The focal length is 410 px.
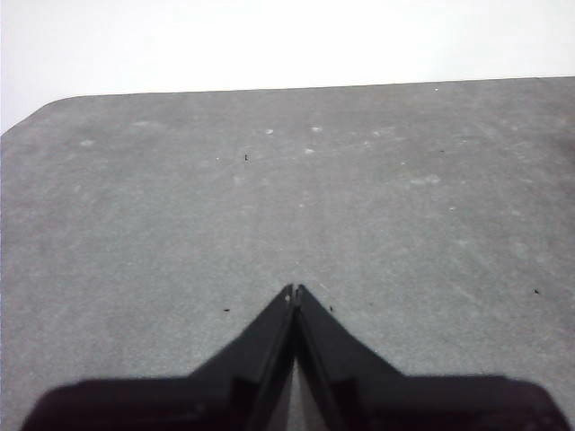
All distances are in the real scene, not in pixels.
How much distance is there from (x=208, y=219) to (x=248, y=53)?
0.40 metres

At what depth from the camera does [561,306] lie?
0.28 metres

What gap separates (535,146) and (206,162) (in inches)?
15.28

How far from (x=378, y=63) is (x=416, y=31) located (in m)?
0.07

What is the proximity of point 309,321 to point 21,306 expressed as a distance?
279mm

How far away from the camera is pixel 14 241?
1.185ft

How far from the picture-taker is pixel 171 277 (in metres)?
0.31

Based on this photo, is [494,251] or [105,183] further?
[105,183]

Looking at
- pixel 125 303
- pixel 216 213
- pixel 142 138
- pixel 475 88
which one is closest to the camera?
pixel 125 303

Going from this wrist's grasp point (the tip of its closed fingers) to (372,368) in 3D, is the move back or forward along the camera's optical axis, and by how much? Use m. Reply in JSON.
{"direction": "back", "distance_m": 0.051}

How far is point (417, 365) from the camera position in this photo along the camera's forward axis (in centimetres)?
24.2

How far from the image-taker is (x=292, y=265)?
0.32 m

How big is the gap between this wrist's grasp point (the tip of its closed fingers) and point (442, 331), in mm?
167

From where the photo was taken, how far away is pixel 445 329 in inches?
10.40

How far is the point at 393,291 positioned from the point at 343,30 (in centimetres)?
51.3

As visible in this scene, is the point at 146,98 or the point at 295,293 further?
the point at 146,98

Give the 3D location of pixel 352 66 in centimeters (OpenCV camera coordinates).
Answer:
(9.9, -25.4, 69.5)

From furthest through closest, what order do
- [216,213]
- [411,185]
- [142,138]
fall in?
[142,138], [411,185], [216,213]

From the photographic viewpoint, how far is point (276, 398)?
0.307 feet

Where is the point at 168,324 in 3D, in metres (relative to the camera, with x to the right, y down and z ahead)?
(-0.085, 0.073, 0.276)

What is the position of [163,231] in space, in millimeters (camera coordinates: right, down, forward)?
(-118, 14, 366)

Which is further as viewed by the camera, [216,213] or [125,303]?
[216,213]

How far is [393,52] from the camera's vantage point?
684 millimetres

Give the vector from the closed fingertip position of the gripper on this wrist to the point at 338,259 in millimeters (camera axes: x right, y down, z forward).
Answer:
(35, 8, 191)

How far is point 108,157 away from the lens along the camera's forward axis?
1.637 ft

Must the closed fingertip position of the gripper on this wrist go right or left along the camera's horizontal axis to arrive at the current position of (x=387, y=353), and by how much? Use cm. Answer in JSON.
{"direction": "right", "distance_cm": 5.7}

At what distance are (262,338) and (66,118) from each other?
2.144ft
